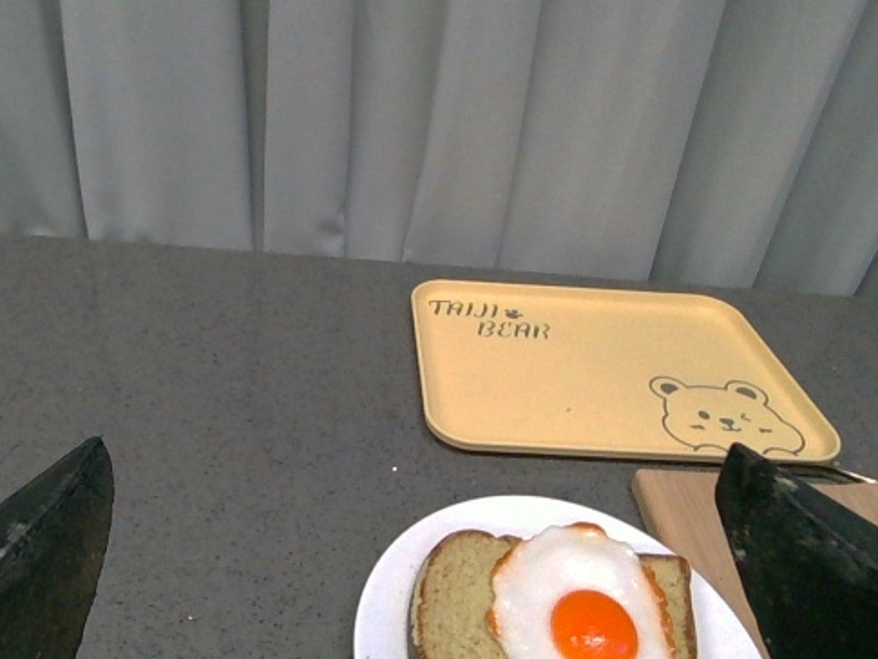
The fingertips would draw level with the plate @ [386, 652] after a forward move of fifteen centimetres.
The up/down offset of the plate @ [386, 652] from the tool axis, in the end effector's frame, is twenty-four centimetres down.
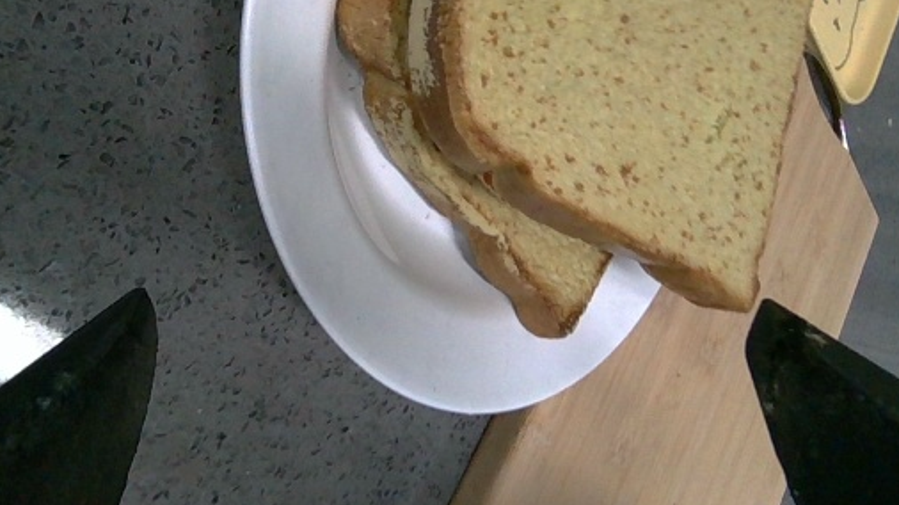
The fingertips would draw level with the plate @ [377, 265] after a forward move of six centimetres.
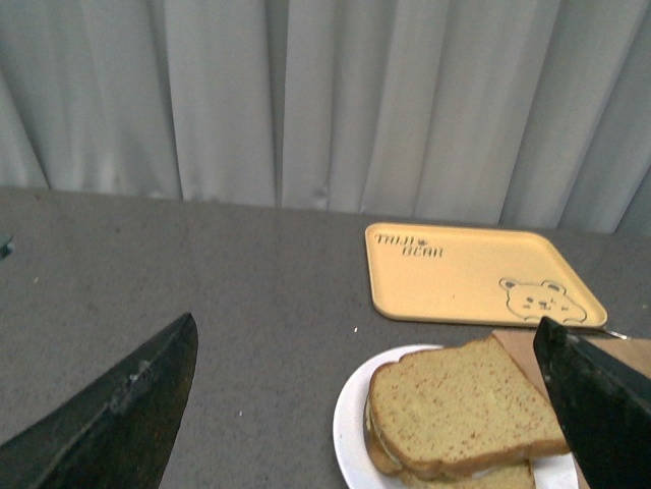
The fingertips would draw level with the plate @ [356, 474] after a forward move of eleven centimetres.
